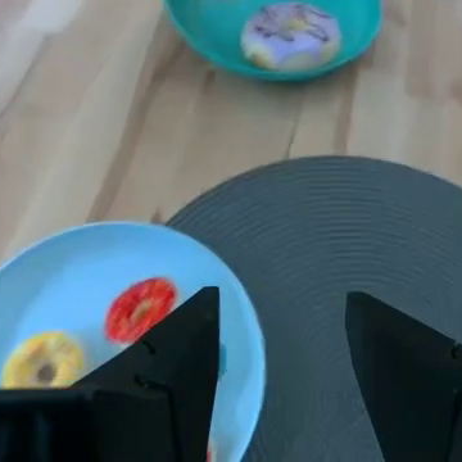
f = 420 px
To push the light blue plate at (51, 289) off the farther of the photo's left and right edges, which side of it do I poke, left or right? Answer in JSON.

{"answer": "left"}

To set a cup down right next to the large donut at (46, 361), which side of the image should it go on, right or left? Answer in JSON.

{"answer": "left"}

